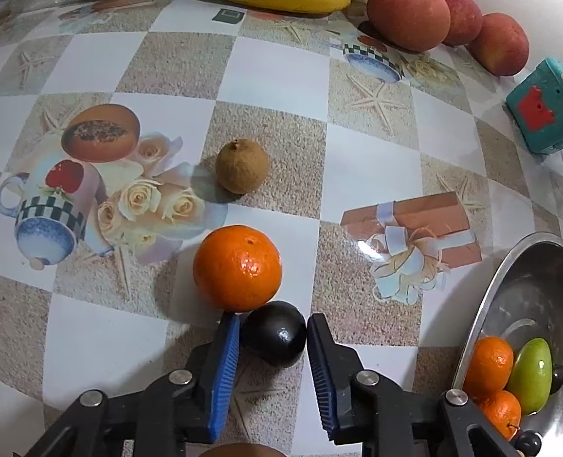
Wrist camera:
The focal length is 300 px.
Of the spot at pixel (x=419, y=421) and the spot at pixel (x=487, y=383), the lower depth value goes to the spot at pixel (x=419, y=421).
Of the spot at pixel (x=249, y=349) and the spot at pixel (x=356, y=275), the one nearer the lens is the spot at pixel (x=249, y=349).
The 3D distance between the spot at pixel (x=419, y=421) and the spot at pixel (x=356, y=275) comes to 9.2 cm.
